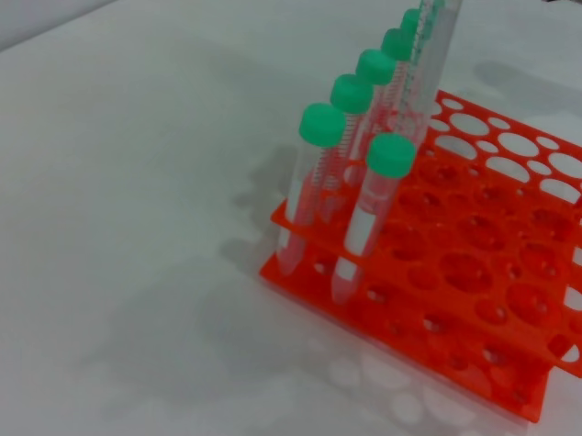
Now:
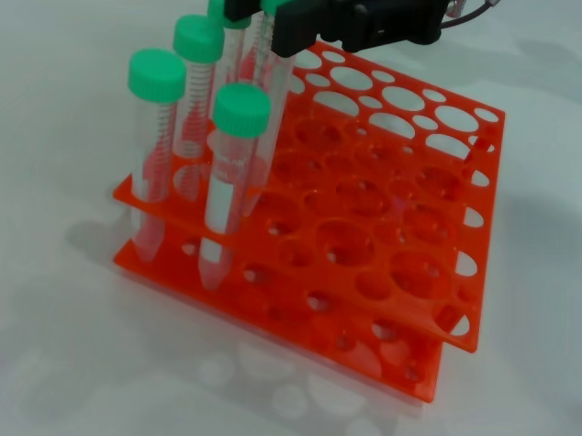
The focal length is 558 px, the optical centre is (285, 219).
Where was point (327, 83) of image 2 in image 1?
[446, 128]
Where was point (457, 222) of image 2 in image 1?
[569, 261]
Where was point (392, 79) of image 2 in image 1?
[507, 126]
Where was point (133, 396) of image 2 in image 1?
[276, 386]
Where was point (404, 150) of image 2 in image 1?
[517, 193]
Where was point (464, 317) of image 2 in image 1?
[575, 346]
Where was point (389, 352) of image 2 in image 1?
[499, 375]
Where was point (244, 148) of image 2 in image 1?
[389, 186]
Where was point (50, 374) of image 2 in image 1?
[212, 361]
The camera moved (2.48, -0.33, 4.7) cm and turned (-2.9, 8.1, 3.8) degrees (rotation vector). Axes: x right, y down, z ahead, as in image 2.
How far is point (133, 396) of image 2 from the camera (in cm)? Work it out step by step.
Same point in image 1: (276, 386)
Lens distortion: small
With the camera's turn undone = (276, 386) rotated by (2.9, -8.1, -3.8) degrees = (207, 360)
Parallax in x = 207 - 133 = 74 px
Pixels from centre = 207 - 285 = -78 px
Depth = (focal length * move right - pixels from centre * move ahead) / parallax = (558 * 2.48 - (-78) * 4.7) / 74 = (1383.84 - (-366.6)) / 74 = 1750.44 / 74 = 23.7 cm
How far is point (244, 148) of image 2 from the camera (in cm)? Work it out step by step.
Same point in image 1: (389, 186)
Lens distortion: small
With the camera's turn undone = (389, 186) rotated by (2.9, -8.1, -3.8) degrees = (306, 154)
Parallax in x = 306 - 244 = 62 px
Pixels from centre = 306 - 285 = 21 px
Depth = (focal length * move right - pixels from centre * move ahead) / parallax = (558 * 2.48 - 21 * 4.7) / 62 = (1383.84 - 98.7) / 62 = 1285.14 / 62 = 20.7 cm
